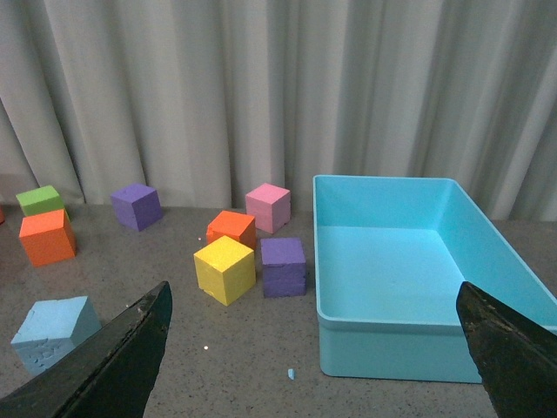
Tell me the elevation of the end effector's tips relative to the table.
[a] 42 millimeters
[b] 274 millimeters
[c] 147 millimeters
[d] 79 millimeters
[b]
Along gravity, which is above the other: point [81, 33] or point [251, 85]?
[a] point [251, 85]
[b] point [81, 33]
[b]
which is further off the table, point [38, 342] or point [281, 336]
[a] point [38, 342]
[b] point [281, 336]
[a]
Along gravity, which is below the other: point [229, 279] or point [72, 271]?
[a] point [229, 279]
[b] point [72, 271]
[b]
